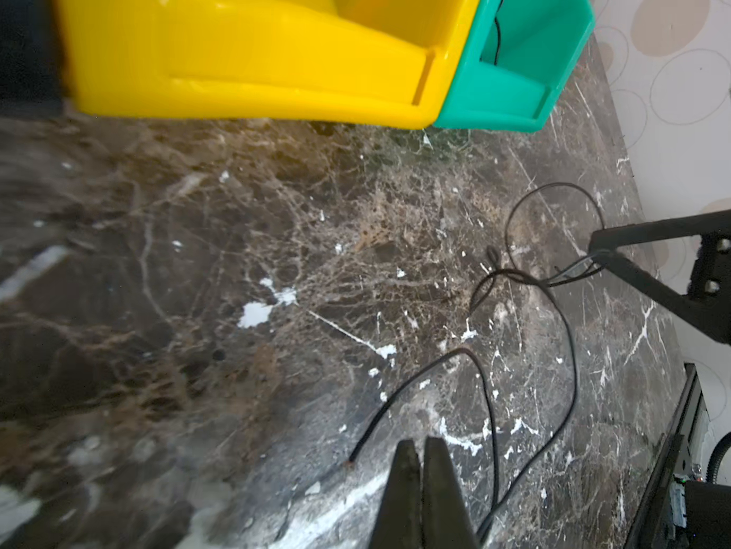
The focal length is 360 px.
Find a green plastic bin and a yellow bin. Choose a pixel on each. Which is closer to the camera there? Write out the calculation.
Green plastic bin: at (509, 83), depth ≈ 19.1 cm
Yellow bin: at (181, 43), depth ≈ 7.9 cm
Depths: 7.9 < 19.1
Closer to the camera: yellow bin
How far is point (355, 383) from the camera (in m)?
0.14
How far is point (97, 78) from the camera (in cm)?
7.1
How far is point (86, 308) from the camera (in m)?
0.09
